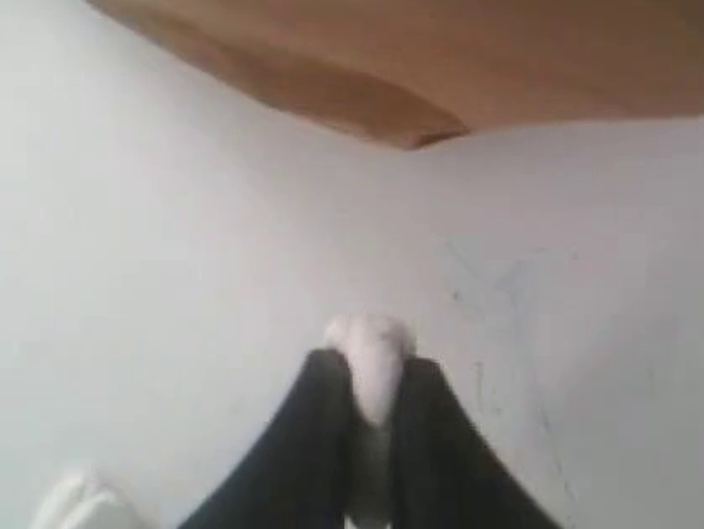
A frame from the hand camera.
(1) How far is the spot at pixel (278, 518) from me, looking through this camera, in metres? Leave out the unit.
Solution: 0.078
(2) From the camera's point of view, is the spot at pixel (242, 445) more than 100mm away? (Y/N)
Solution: Y
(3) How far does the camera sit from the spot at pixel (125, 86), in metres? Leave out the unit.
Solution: 0.211
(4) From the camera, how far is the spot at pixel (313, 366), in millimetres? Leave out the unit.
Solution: 113
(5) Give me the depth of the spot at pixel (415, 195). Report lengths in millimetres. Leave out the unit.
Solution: 210
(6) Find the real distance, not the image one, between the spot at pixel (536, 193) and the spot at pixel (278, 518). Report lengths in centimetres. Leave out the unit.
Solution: 14.8
